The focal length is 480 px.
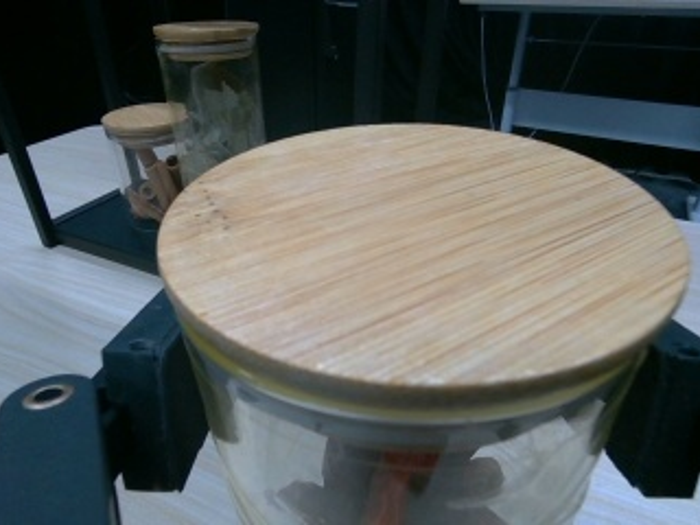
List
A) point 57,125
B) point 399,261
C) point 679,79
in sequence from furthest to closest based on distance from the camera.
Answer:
1. point 679,79
2. point 57,125
3. point 399,261

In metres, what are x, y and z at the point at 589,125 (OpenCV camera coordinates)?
(0.922, -0.526, 1.824)

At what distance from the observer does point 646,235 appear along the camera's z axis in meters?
0.069

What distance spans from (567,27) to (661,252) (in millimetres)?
2025

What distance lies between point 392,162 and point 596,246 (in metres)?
0.038

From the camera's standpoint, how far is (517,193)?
79 millimetres

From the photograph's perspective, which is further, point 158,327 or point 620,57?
point 620,57

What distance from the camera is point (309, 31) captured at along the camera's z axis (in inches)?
63.54

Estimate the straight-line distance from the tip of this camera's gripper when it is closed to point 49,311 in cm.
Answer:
31.0

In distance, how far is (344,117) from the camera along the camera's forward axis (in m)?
1.915

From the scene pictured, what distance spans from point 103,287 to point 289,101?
152.8cm

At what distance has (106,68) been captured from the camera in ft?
1.343

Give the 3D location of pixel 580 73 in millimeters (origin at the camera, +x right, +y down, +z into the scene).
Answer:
(879, -720, 1802)

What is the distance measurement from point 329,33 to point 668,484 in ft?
5.753

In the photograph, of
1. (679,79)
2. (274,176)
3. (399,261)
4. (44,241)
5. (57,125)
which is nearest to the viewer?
(399,261)

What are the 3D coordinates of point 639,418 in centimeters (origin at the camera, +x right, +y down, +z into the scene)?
(4.5, 2.4, 7.3)

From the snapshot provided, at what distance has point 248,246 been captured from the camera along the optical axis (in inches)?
2.59

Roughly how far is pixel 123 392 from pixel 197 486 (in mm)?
179

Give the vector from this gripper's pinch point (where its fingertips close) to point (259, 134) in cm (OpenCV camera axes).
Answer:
(-7.4, -9.9, 23.0)

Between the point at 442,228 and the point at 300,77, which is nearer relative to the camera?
the point at 442,228

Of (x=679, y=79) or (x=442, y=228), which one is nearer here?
(x=442, y=228)

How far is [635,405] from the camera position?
0.245ft

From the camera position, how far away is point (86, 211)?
0.424 m

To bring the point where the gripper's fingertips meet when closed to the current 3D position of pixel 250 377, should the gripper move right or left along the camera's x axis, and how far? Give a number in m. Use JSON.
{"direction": "left", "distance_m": 0.019}

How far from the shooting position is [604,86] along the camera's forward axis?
1796mm

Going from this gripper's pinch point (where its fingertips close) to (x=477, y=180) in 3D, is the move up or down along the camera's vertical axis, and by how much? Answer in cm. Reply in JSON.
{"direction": "up", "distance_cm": 2.1}

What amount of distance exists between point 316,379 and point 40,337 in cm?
32.9
